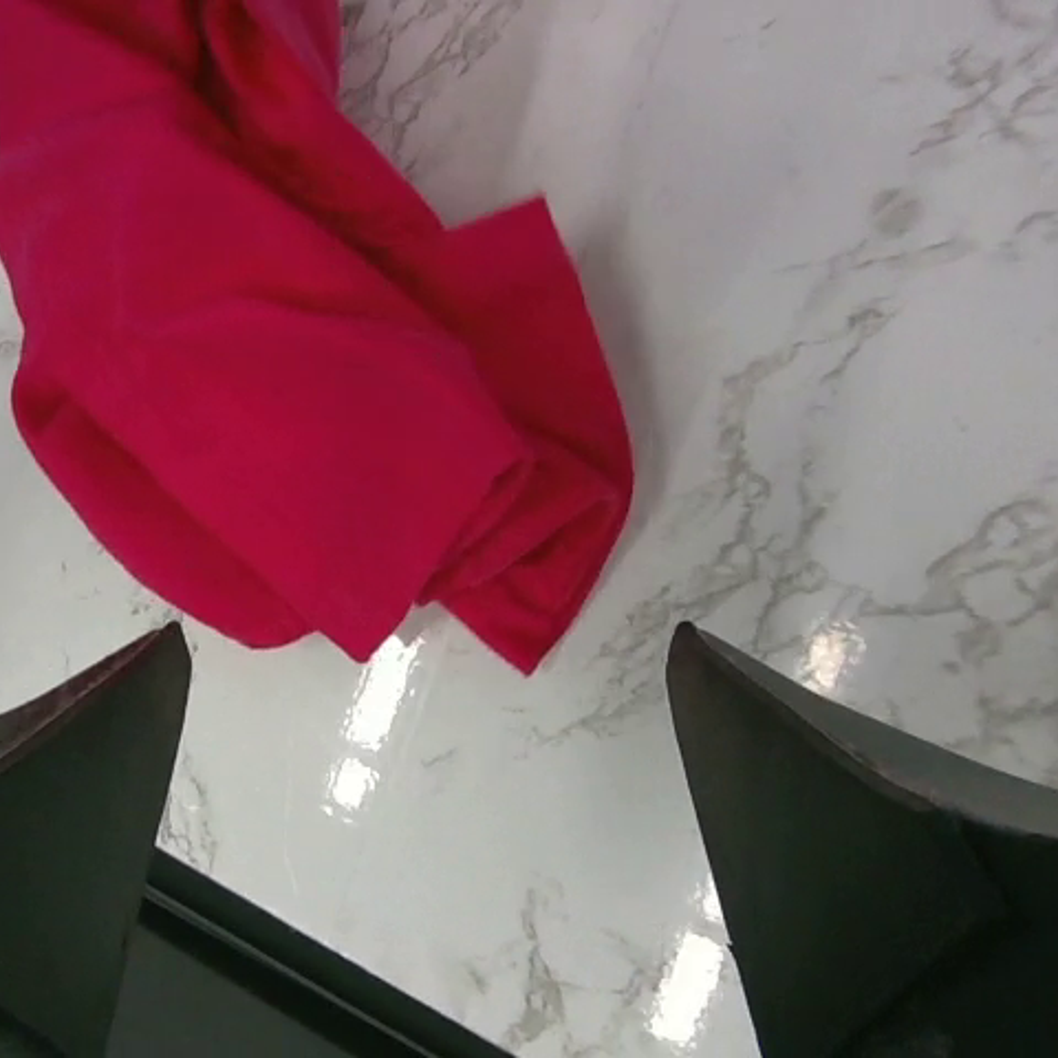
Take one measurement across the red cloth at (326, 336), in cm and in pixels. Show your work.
True size ≈ 16.8 cm
Endpoints: (25, 336), (594, 336)
Size in the image = 594 − 25 = 569 px
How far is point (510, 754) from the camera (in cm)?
27.4
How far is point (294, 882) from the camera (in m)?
0.30
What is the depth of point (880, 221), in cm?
24.0
